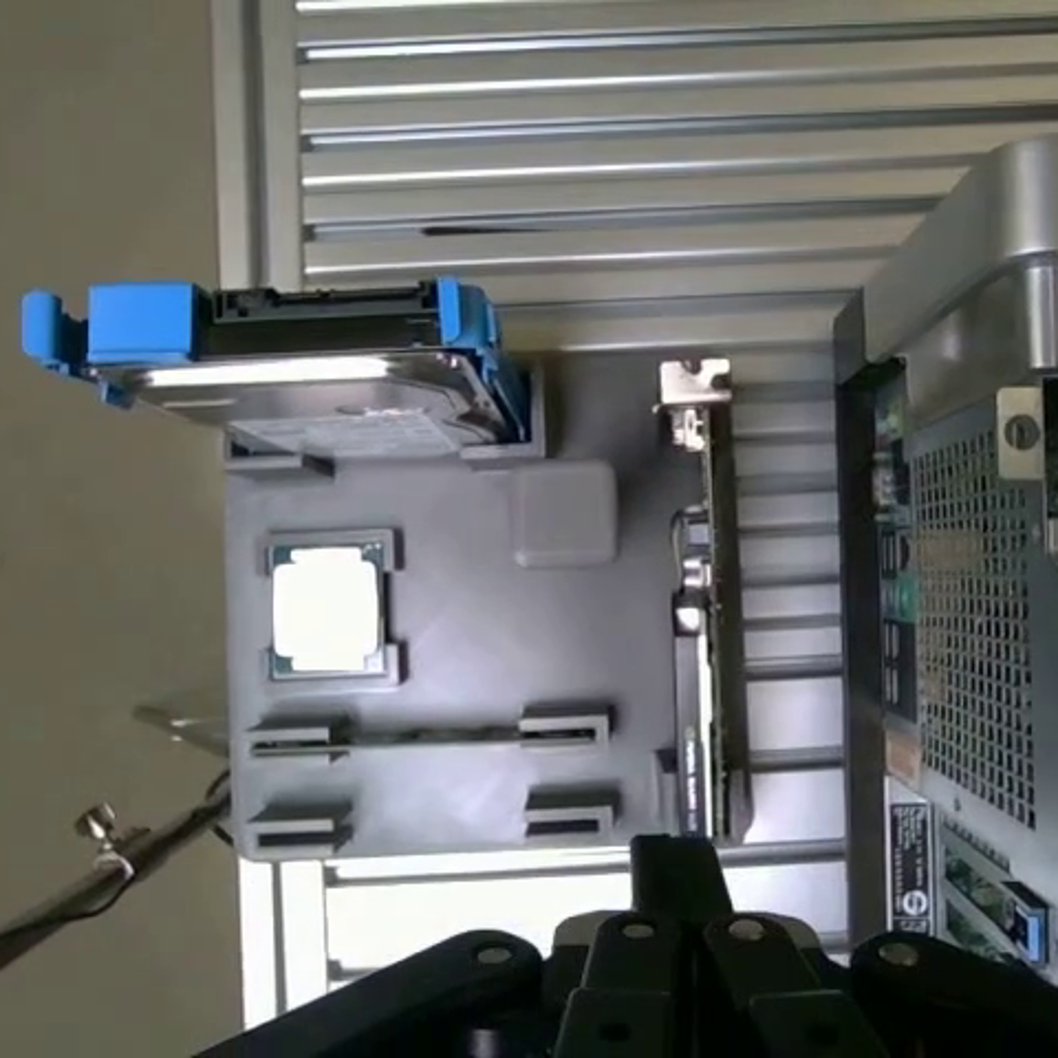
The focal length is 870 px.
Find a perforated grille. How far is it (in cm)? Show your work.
Pixel: (973, 519)
Opposite edges: (969, 440), (978, 794)
Size in the image = √((978 − 969)² + (794 − 440)²) = 354 px
Physical size ≈ 10.9 cm
Depth = focal length × physical size ÷ size in the image = 870 × 10.9 ÷ 354 = 26.8 cm
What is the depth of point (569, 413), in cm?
36.6
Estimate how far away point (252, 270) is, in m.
0.377
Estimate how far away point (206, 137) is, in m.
1.214
